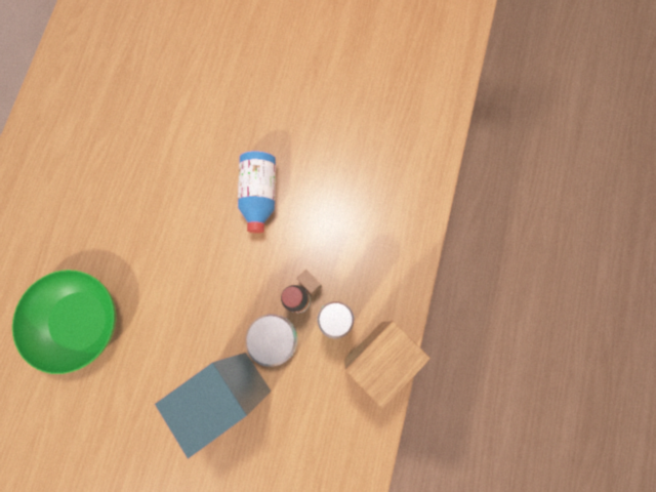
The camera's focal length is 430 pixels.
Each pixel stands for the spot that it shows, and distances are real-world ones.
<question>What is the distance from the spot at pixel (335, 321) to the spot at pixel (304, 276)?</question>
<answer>Approx. 12.2 cm</answer>
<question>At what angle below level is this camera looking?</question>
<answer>Approx. 80°</answer>
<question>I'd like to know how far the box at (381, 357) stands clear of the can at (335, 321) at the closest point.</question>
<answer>Approx. 3.0 cm</answer>
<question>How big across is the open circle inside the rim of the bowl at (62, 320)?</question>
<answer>Approx. 16.5 cm</answer>
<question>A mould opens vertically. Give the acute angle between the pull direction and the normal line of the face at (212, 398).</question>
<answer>Approx. 0°</answer>
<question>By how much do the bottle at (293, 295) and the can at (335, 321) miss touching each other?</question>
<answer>Approx. 2.6 cm</answer>
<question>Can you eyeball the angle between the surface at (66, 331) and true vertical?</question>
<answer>Approx. 90°</answer>
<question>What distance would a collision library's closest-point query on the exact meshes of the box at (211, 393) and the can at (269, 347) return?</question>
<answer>Approx. 0.8 cm</answer>
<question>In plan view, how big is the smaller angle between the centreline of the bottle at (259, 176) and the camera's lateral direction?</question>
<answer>Approx. 90°</answer>
